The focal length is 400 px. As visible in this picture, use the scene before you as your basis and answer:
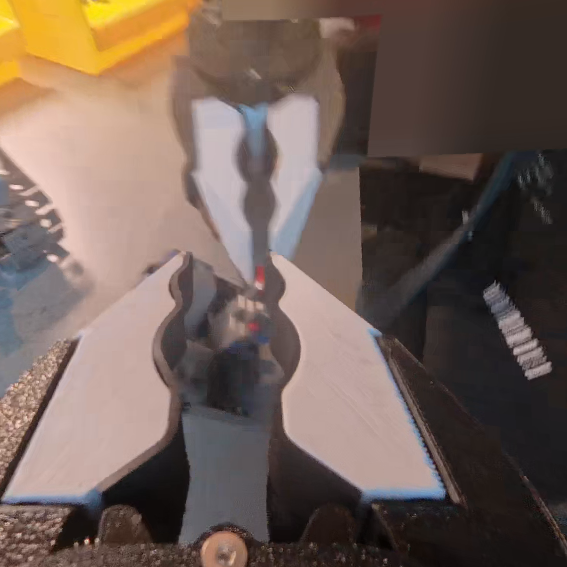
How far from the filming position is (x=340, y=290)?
278 millimetres

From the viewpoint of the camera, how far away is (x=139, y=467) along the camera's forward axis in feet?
0.207

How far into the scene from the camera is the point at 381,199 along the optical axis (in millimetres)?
444

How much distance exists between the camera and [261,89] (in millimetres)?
220

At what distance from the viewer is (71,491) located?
0.191 feet

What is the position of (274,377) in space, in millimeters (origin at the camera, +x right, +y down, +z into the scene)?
(-7, 50, 214)

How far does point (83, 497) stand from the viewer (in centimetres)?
5.8

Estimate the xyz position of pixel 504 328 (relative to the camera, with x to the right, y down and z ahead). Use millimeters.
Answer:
(95, 20, 191)

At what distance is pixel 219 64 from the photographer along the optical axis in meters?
0.215

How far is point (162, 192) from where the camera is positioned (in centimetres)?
31.8

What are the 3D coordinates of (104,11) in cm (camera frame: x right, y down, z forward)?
(-24.8, -37.0, 54.1)

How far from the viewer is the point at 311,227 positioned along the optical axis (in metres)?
0.316

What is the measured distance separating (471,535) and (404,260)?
0.713 ft
